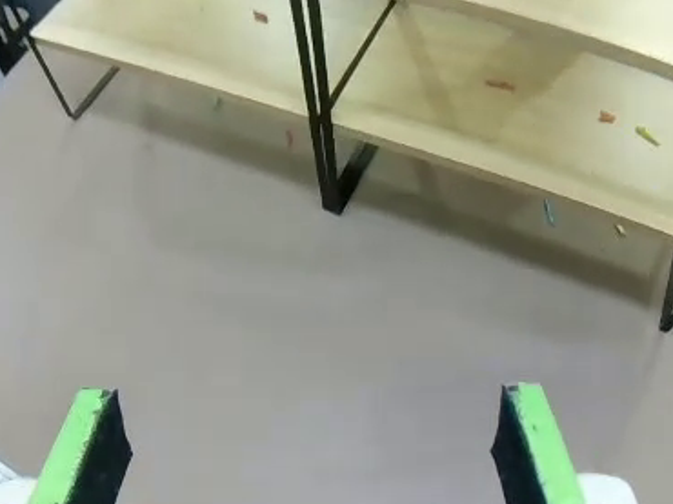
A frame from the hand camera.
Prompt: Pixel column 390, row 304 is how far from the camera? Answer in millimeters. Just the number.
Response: 703

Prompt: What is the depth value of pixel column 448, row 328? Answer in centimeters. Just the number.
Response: 68.5

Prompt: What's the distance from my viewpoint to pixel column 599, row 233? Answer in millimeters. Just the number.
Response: 725

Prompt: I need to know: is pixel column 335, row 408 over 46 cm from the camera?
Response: yep

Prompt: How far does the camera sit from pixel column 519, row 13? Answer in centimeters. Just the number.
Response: 42.5

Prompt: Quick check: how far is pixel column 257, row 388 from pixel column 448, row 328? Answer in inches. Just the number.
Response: 8.2

